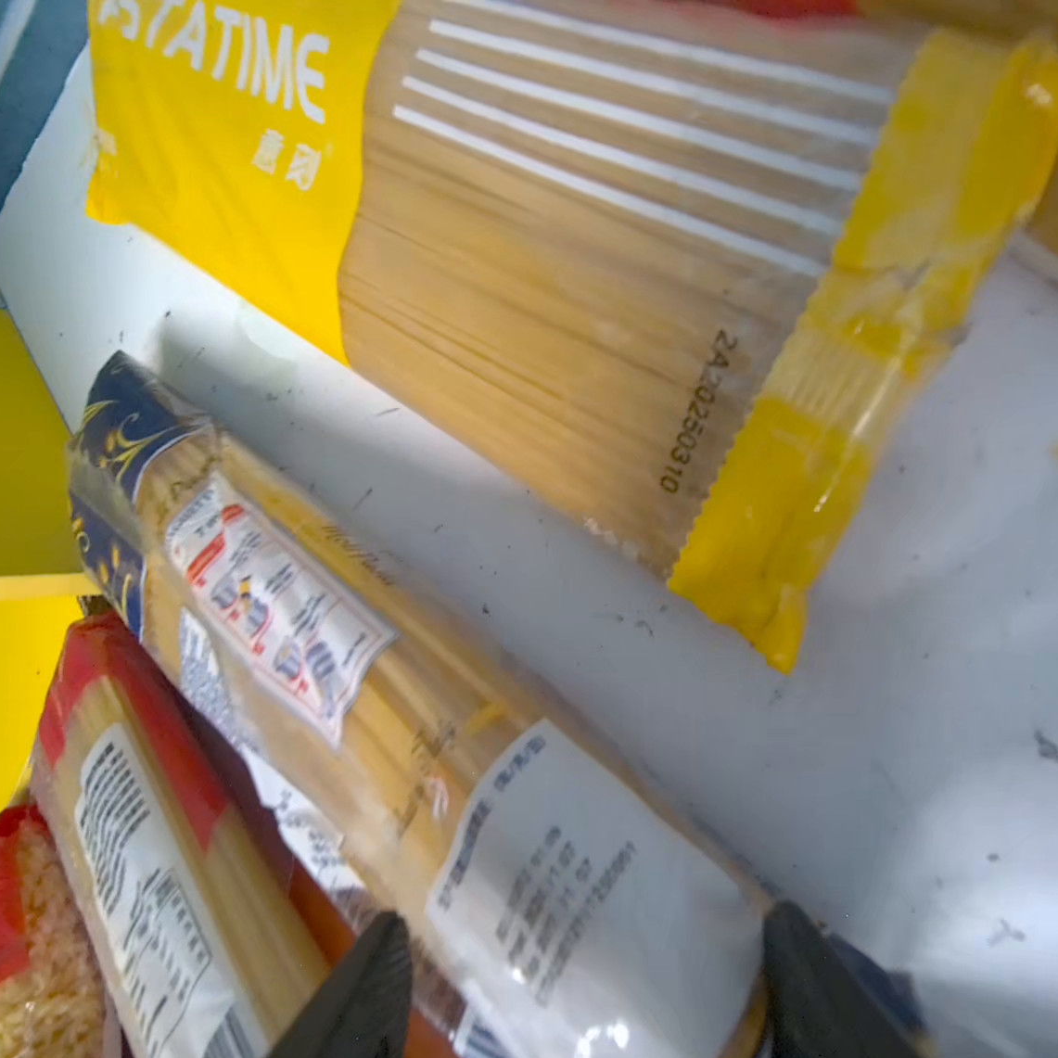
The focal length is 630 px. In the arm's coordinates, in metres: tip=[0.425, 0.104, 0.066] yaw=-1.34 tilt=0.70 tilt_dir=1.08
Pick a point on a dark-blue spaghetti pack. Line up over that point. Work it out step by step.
Dark-blue spaghetti pack: pixel (392, 732)
Going straight down, the gripper lands at: (566, 941)
Offset right in the image ~ -0.035 m
Offset up in the image ~ 0.025 m
Image right, in the arm's axes = (cos(yaw), sin(yaw)) = (cos(-1.34), sin(-1.34)) = (0.229, -0.973)
Image up, in the arm's axes = (-sin(yaw), cos(yaw)) = (0.973, 0.229)
Move = offset right * image right + offset up * image up = -0.035 * (0.229, -0.973) + 0.025 * (0.973, 0.229) = (0.016, 0.040) m
New position = tip + move = (0.425, 0.104) + (0.016, 0.040) = (0.441, 0.144) m
Length of the move = sqrt(0.016**2 + 0.040**2) = 0.043 m
Already lined up (within 0.02 m)? 0.043 >= 0.02, so no
